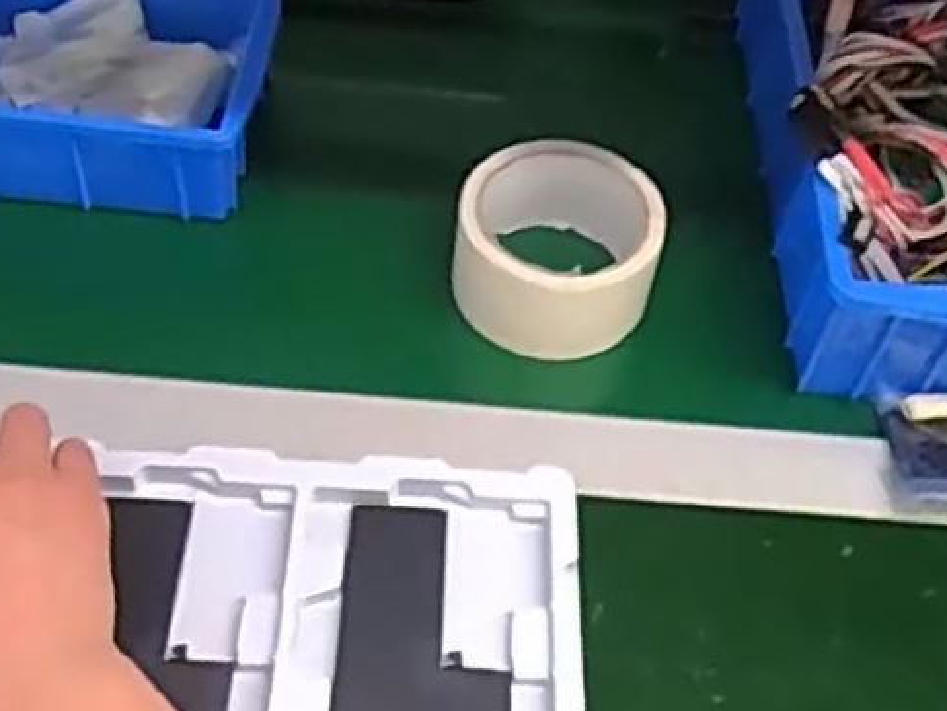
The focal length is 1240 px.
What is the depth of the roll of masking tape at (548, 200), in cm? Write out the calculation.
Edges: (558, 139), (558, 363)
Actual size ≈ 10.4 cm
Size in the image = 363 - 139 = 224 px
Depth = focal length * actual size / size in the image = 1240 * 10.4 / 224 = 57.6 cm
